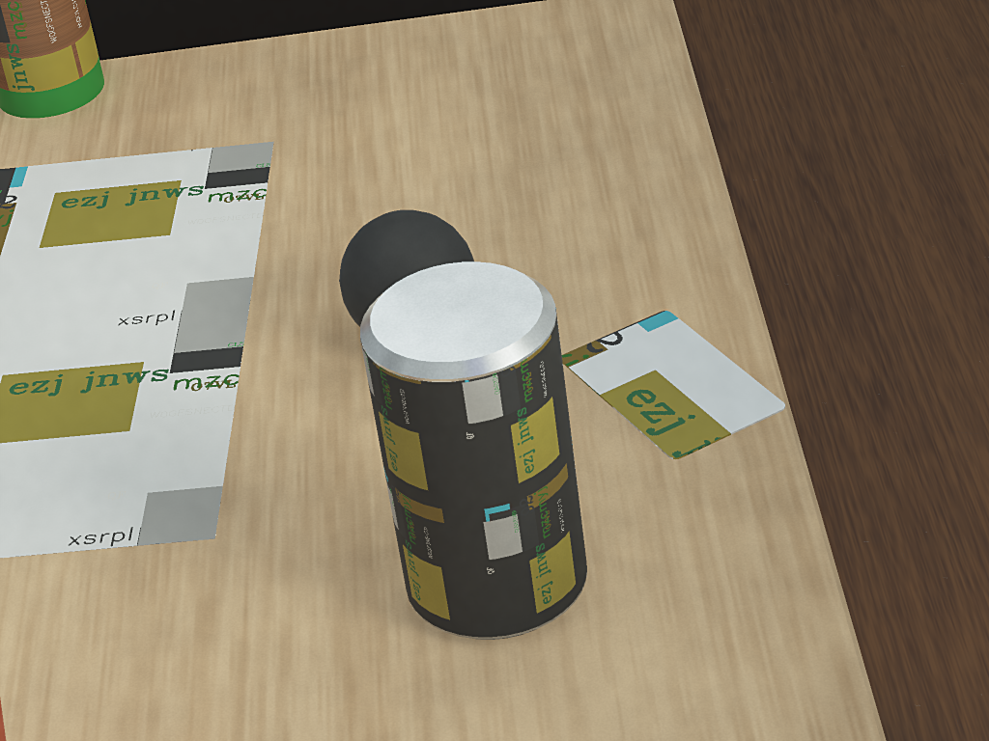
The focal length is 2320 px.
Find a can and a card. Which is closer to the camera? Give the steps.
Can: pixel (476, 448), depth ≈ 76.5 cm
Card: pixel (671, 384), depth ≈ 92.8 cm
Depths: 76.5 < 92.8
Closer to the camera: can
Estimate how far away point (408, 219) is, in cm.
94.6
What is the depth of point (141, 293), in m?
1.03
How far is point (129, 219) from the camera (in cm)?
108.0
